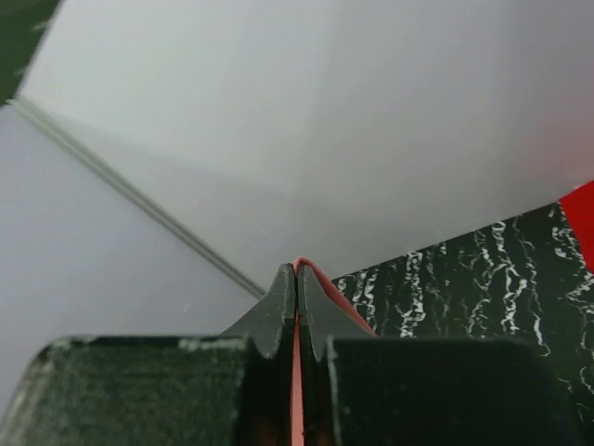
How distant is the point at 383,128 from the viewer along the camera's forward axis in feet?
2.39

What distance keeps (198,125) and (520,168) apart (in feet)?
2.26

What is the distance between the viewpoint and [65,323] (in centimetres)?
81.2

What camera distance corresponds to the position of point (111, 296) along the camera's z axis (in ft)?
2.96

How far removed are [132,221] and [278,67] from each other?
0.61m

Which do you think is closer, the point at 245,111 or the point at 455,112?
the point at 455,112

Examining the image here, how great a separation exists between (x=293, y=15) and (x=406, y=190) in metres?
0.43

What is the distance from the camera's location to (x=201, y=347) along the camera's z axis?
0.03 meters

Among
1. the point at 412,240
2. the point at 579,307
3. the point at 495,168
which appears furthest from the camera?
the point at 412,240

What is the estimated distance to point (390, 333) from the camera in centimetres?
84.0

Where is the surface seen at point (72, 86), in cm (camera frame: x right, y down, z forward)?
(-52.0, -31.9, 82.0)

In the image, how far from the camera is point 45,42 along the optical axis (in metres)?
0.76

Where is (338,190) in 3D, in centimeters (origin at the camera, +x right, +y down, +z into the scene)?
(9.0, -8.8, 87.0)

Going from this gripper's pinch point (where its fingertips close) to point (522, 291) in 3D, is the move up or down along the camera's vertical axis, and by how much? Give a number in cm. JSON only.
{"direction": "down", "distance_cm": 10.3}

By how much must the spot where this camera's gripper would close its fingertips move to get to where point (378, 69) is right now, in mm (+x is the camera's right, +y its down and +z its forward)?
(141, -302, 500)

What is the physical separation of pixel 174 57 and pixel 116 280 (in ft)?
1.85

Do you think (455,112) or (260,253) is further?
(260,253)

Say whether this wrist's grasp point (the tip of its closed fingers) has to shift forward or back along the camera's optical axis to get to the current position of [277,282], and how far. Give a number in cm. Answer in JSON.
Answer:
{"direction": "back", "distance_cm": 2.7}

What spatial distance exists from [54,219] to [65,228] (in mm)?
31

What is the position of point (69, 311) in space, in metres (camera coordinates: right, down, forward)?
(-0.532, 0.195, 0.826)

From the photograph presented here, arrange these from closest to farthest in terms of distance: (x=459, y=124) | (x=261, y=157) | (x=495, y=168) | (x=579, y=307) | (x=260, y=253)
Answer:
(x=579, y=307)
(x=459, y=124)
(x=495, y=168)
(x=261, y=157)
(x=260, y=253)

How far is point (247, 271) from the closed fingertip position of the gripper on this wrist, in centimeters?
107.6

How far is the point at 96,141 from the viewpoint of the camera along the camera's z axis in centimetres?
92.6

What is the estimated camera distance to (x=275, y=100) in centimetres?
73.6

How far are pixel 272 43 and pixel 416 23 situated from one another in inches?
9.81

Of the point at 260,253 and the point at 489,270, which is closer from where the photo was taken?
the point at 489,270

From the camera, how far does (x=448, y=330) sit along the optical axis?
2.424 feet
